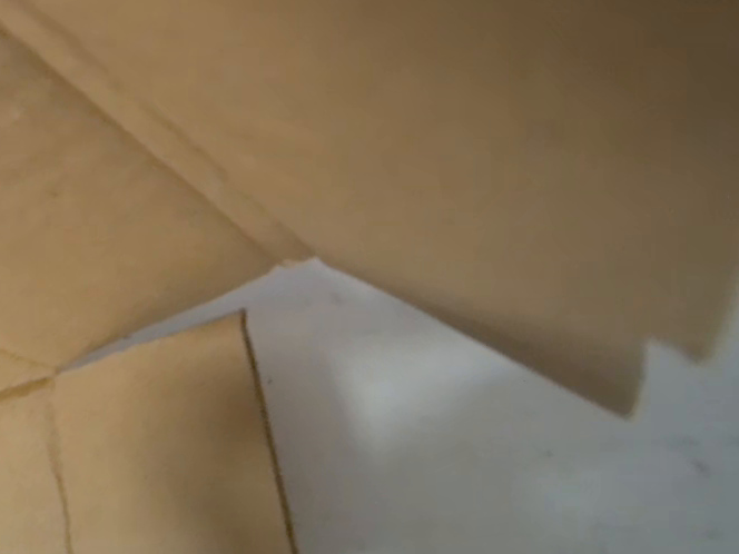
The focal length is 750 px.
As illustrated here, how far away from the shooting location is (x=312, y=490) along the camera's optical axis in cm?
13.3

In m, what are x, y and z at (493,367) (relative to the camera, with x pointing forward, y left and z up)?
(0.131, -0.017, -0.013)

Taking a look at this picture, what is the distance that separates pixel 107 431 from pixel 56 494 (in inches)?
0.62

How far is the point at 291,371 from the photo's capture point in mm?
137

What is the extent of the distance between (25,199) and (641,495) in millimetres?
92

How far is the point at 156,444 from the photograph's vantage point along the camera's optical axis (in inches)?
5.35

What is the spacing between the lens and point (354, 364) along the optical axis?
0.135 m

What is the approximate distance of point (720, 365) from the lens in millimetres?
125

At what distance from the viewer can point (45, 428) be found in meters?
0.141

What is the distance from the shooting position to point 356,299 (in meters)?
0.137

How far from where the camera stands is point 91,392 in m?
0.140

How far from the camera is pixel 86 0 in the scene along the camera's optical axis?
0.184ft

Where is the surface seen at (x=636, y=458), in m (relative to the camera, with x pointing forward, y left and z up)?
(0.125, -0.034, -0.023)

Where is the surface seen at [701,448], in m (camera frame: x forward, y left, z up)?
(0.123, -0.041, -0.021)
